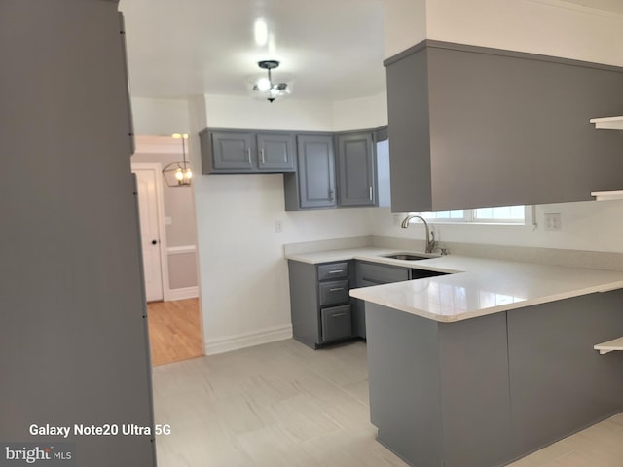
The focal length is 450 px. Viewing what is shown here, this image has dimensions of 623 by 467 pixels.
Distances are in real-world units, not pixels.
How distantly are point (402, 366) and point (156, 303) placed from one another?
216 inches

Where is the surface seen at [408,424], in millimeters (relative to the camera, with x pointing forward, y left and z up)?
(2297, -498, -984)

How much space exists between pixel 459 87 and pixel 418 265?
5.28ft

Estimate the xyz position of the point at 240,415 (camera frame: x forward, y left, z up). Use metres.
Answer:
(3.01, 0.48, -1.23)

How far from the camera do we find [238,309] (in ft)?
14.5

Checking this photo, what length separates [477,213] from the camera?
12.2 feet

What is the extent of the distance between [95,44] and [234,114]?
9.71 feet

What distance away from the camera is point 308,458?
2.43m

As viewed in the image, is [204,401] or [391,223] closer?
[204,401]

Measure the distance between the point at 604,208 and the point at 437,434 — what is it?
70.5 inches

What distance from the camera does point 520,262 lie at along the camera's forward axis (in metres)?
3.27

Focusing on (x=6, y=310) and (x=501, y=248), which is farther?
(x=501, y=248)

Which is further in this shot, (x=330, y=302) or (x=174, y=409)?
(x=330, y=302)

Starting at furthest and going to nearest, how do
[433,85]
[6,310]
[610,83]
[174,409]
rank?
[174,409] → [610,83] → [433,85] → [6,310]

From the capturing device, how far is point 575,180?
2553 mm

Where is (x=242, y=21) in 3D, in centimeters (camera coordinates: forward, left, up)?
(246, 38, 117)

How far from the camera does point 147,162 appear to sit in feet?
22.4

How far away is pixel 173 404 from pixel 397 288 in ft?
6.30

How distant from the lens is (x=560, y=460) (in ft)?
7.43

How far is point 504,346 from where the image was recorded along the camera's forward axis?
2240mm

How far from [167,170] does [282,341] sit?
3719 millimetres

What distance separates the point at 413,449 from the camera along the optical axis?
7.47 feet

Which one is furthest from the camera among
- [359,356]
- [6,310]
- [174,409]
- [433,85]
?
[359,356]
